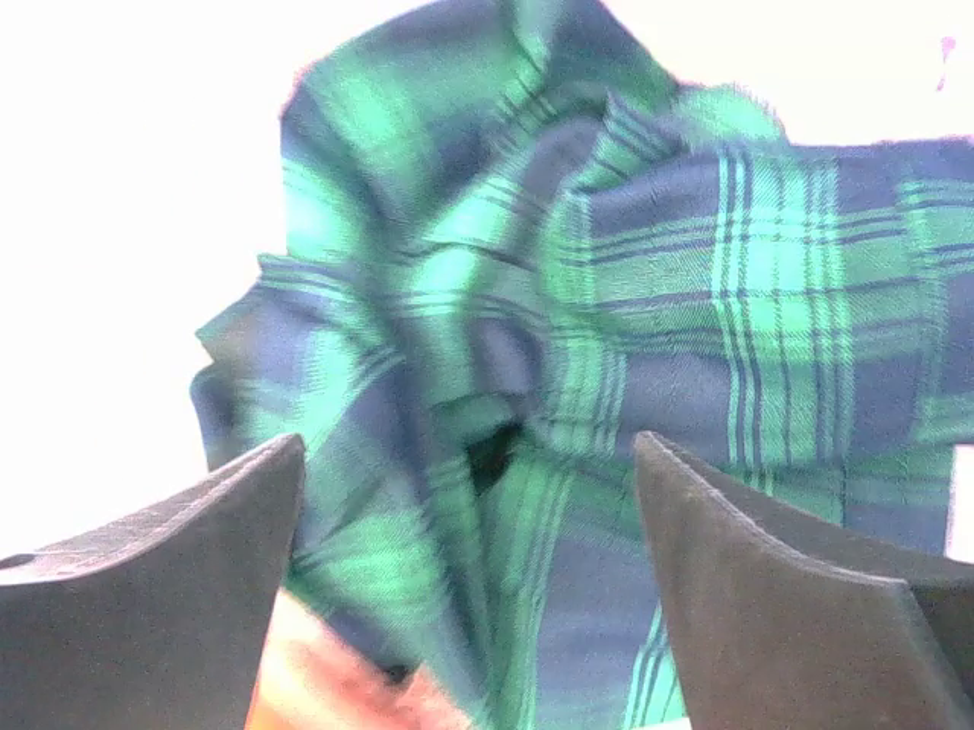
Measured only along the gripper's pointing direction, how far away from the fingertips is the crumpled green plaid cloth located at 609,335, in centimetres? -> Roughly 7.9 centimetres ahead of the tips.
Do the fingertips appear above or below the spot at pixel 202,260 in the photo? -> The fingertips appear below the spot at pixel 202,260 in the photo.
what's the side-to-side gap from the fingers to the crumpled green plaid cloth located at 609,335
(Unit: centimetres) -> About 5.3 centimetres right, I think.
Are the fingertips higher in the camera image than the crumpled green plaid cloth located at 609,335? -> No.
